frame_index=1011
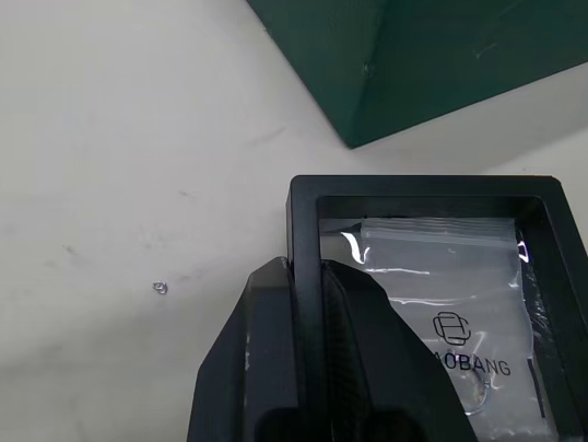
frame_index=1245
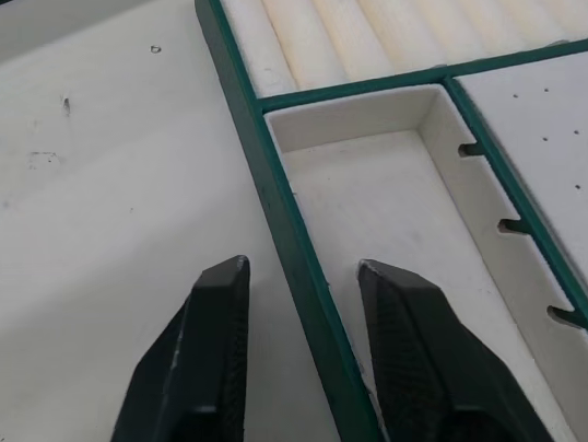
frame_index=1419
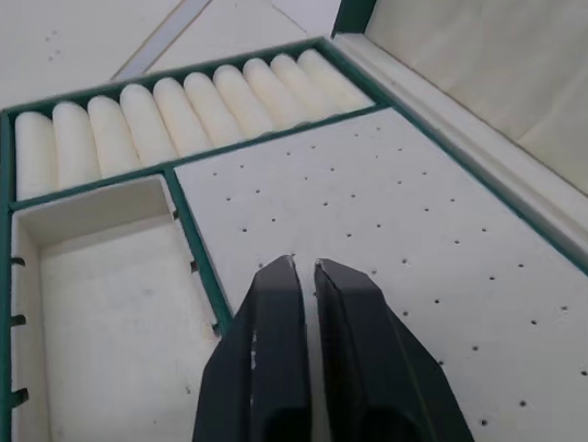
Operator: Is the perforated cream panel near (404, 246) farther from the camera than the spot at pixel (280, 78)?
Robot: Nope.
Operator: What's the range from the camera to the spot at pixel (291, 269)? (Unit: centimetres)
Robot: 8.8 centimeters.
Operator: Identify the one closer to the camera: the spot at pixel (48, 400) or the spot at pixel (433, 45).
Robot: The spot at pixel (48, 400).
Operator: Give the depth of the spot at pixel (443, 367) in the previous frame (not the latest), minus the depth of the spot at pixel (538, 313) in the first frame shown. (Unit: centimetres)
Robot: -3.7 centimeters.
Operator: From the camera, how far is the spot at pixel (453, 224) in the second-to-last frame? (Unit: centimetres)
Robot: 11.6 centimeters.
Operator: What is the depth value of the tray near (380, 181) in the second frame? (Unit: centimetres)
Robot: 12.0 centimeters.
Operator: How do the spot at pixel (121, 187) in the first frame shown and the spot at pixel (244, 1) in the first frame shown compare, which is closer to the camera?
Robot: The spot at pixel (121, 187) in the first frame shown.
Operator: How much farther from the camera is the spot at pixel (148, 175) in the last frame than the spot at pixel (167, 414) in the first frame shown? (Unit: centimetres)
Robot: 4.8 centimeters.
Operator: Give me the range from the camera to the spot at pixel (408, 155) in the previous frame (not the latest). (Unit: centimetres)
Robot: 12.5 centimeters.
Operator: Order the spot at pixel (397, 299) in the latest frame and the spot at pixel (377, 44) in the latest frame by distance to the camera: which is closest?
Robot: The spot at pixel (397, 299) in the latest frame.
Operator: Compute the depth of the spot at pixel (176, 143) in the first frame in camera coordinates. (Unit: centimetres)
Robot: 13.7 centimeters.
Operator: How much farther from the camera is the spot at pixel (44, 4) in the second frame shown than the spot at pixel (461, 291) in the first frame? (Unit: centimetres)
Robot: 4.5 centimeters.
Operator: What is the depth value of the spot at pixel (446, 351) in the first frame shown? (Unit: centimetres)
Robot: 9.5 centimeters.
